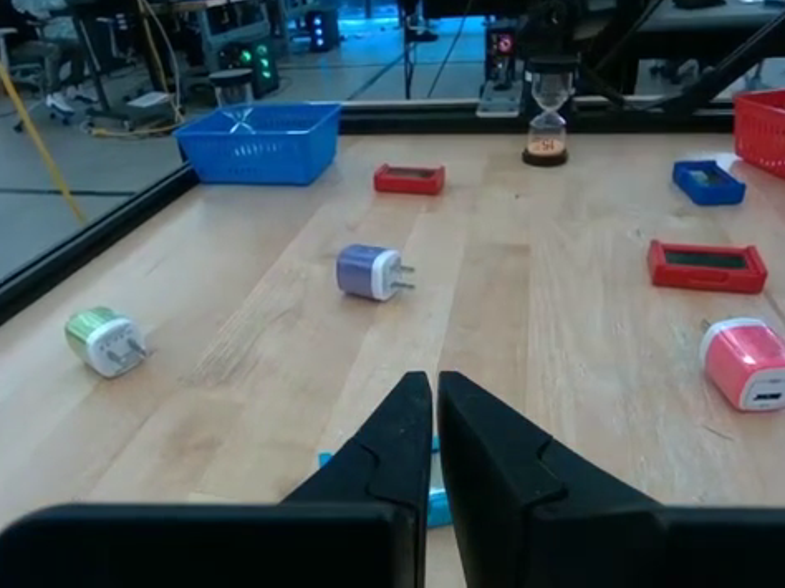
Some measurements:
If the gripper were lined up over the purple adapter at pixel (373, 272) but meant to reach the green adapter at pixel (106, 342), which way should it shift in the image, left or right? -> Left.
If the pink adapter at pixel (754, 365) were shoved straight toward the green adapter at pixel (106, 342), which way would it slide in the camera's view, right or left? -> Left.
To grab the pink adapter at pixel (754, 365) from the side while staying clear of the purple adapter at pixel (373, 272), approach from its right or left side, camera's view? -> Right.
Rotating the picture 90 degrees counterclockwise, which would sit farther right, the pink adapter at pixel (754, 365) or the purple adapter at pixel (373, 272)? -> The pink adapter.
